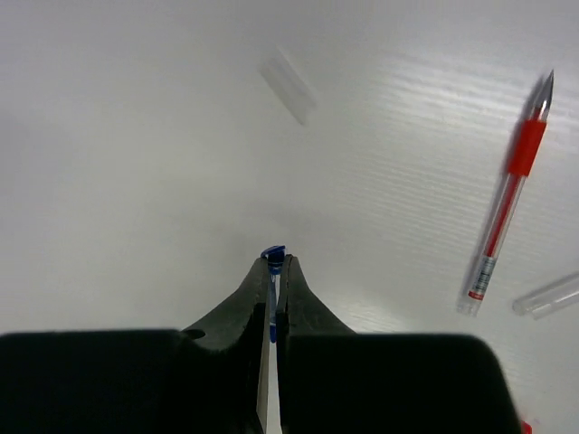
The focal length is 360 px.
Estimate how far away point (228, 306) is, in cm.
9.4
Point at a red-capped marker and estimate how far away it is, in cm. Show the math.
Pixel: (534, 127)
Edges: (467, 314), (553, 71)
Size in the image = √((553 - 467)² + (314 - 71)²) = 258 px
Real size ≈ 13.6 cm
Depth = focal length · real size / size in the image = 360 · 13.6 / 258 = 19.0 cm
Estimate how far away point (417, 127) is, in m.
0.195
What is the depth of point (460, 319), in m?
0.207
